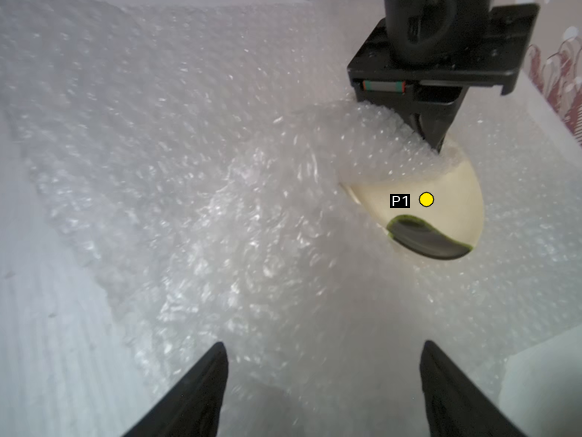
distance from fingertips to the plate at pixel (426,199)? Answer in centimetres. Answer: 15.9 cm.
